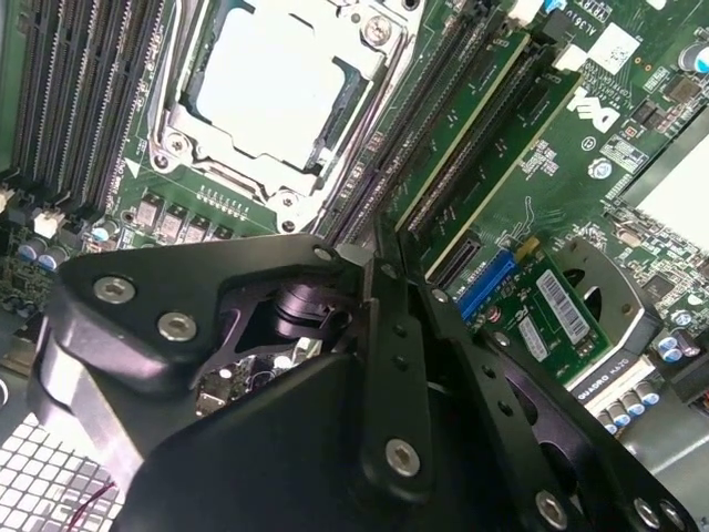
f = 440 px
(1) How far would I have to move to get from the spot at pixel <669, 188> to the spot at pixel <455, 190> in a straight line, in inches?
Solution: 3 inches
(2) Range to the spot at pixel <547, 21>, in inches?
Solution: 5 inches
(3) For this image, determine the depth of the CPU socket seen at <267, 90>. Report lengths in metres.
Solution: 0.15 metres
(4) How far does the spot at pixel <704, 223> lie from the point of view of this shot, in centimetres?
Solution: 16 centimetres
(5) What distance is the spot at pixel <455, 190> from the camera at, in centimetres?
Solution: 17 centimetres
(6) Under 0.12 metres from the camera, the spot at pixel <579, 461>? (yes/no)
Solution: yes
